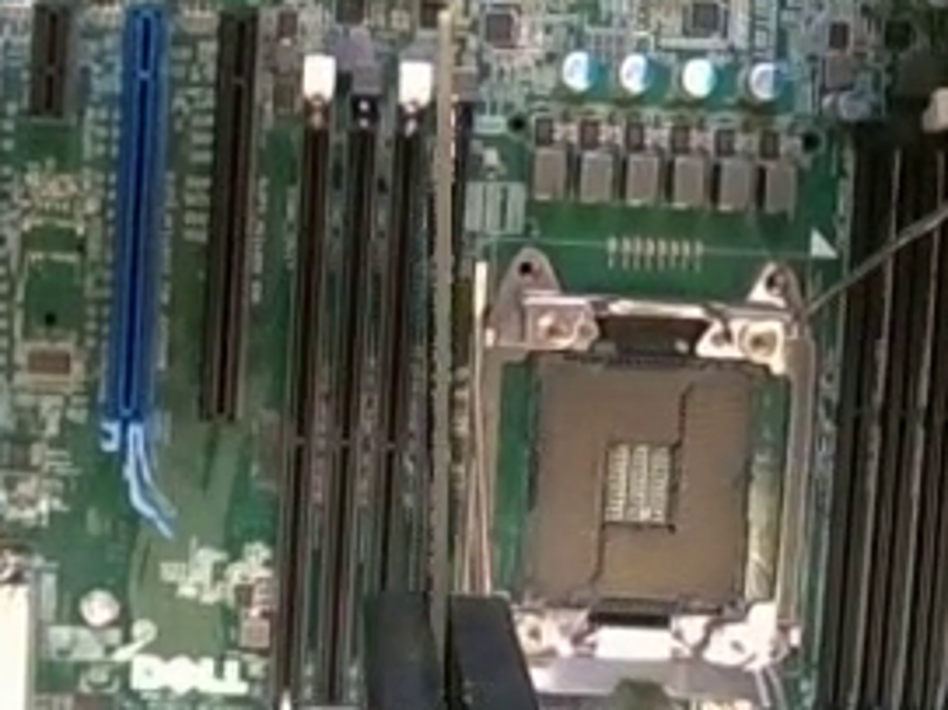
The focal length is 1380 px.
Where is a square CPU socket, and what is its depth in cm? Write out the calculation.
Pixel: (641, 445)
Opposite edges: (632, 601), (648, 363)
Size in pixels = sqrt((648 - 632)**2 + (601 - 363)**2) = 239 px
Actual size ~ 5.4 cm
Distance = focal length * actual size / size in pixels = 1380 * 5.4 / 239 = 31.2 cm
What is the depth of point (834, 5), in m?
0.308
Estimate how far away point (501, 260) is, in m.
0.309
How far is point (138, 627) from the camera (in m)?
0.310
